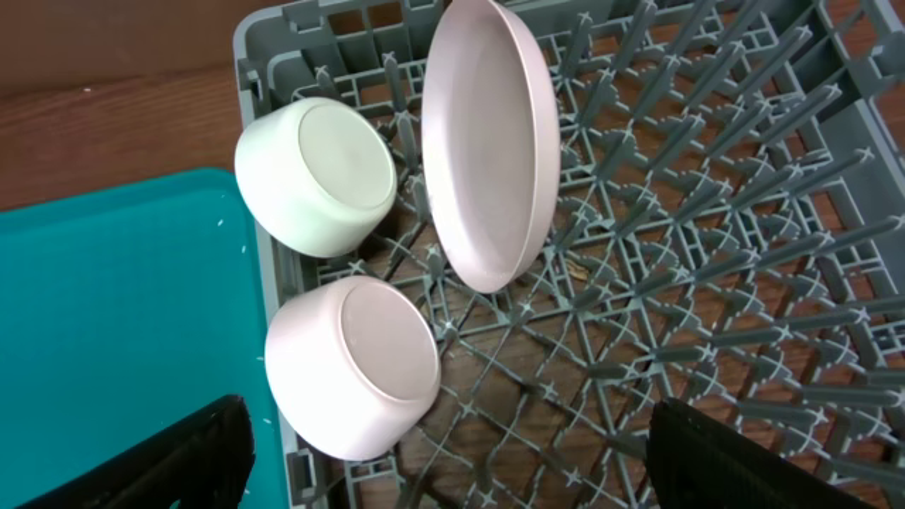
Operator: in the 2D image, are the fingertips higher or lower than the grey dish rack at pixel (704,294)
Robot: lower
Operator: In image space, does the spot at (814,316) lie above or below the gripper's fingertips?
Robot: above
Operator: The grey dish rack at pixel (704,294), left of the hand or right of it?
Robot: right
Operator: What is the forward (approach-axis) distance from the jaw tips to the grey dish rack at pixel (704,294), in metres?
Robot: 0.259
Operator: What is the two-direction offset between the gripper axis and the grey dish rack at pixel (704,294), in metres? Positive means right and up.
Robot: (0.210, -0.118)
